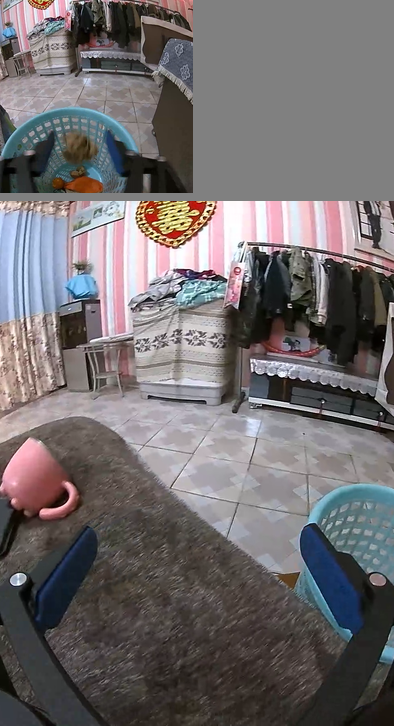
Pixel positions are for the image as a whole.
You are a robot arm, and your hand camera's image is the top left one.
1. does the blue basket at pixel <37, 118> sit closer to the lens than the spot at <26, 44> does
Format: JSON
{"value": true}
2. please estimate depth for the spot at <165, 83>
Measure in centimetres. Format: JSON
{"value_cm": 57.1}
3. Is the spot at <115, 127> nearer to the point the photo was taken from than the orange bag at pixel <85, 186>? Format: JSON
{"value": true}
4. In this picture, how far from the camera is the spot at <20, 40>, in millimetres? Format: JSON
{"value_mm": 1957}
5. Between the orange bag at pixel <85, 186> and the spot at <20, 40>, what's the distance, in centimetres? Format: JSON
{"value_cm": 302.9}
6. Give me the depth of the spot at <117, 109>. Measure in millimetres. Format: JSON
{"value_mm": 1048}
